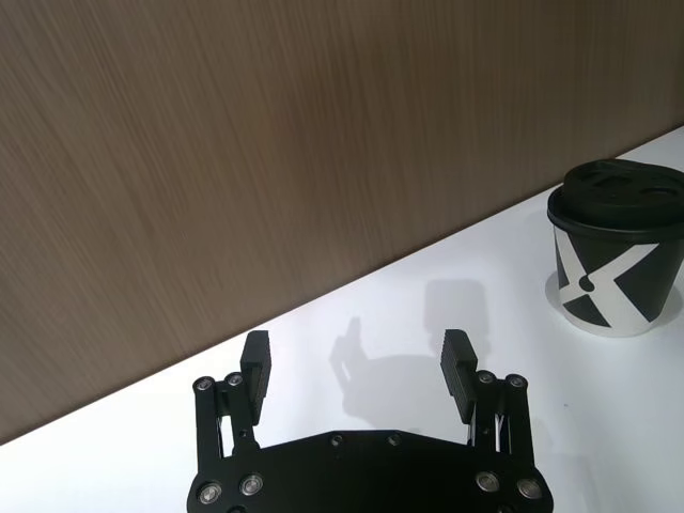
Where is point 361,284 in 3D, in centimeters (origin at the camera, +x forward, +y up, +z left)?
(43.0, -2.7, -2.1)

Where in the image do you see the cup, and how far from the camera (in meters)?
(618, 257), 0.259 meters

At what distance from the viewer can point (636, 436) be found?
224 mm

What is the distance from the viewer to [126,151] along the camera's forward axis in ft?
0.98

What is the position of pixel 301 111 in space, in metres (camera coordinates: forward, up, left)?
(0.344, 0.120, 0.032)

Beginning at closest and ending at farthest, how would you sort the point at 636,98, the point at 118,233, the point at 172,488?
the point at 172,488
the point at 118,233
the point at 636,98

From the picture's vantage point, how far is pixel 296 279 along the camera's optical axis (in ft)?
1.34

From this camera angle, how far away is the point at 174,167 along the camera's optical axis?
317 millimetres

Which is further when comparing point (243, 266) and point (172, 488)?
point (243, 266)

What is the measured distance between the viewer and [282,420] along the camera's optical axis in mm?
290

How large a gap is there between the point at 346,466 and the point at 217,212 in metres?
0.28

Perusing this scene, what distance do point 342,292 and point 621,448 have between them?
0.26m

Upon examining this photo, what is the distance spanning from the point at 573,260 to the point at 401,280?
0.558 feet

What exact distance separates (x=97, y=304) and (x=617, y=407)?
371 mm

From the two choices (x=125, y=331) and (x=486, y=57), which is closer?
(x=125, y=331)

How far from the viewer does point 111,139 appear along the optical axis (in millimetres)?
292

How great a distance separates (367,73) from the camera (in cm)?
35.6

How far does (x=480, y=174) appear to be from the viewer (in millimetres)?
463
